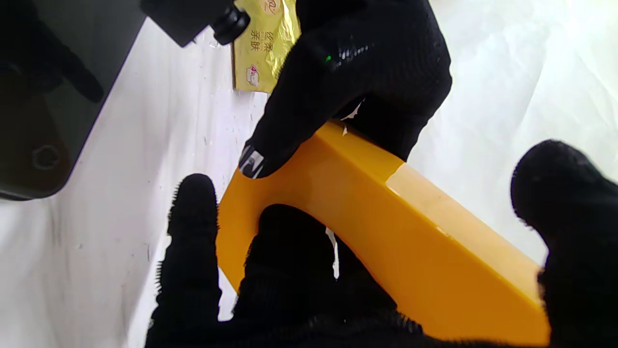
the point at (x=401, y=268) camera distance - 0.098 meters
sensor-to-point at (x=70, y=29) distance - 0.131 meters
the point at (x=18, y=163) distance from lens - 0.115 meters
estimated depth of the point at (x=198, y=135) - 0.295 meters
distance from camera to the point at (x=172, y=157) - 0.255 meters
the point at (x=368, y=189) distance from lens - 0.101 meters
